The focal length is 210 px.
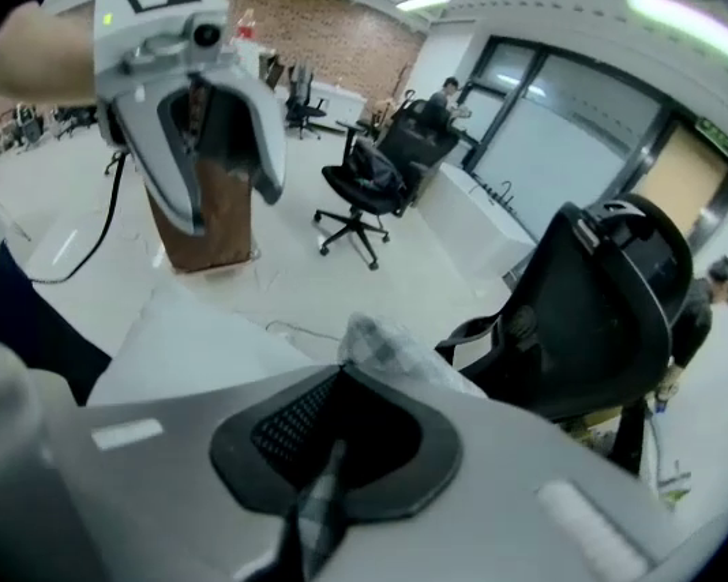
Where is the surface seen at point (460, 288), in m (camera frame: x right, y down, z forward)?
(0.888, -0.012, 1.842)

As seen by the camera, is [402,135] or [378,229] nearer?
[402,135]

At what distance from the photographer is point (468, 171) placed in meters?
2.52

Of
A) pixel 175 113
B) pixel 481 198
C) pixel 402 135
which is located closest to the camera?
pixel 175 113

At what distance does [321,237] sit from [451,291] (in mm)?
1209

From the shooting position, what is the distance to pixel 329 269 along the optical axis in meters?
1.40

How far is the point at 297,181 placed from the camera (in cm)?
184.7

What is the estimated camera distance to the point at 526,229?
6.491 feet

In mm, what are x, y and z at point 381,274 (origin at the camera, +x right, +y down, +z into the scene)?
(130, -123, 1553)

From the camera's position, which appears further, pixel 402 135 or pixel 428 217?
pixel 428 217

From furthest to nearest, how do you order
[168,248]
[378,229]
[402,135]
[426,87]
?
[426,87] > [378,229] > [402,135] > [168,248]

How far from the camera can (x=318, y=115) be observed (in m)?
2.49

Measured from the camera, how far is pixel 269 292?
1129 millimetres

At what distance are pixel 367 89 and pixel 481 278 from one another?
3.88 m

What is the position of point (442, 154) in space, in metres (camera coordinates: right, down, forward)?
(0.557, -0.909, 1.190)

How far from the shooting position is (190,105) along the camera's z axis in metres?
0.08

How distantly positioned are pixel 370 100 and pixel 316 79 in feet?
3.59

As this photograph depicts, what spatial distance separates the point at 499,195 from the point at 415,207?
1110 millimetres

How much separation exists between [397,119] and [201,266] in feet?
5.23

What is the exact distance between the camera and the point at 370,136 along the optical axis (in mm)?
2549

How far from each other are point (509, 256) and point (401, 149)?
59.51 inches

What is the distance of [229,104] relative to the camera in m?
0.09

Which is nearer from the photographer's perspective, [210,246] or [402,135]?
[210,246]
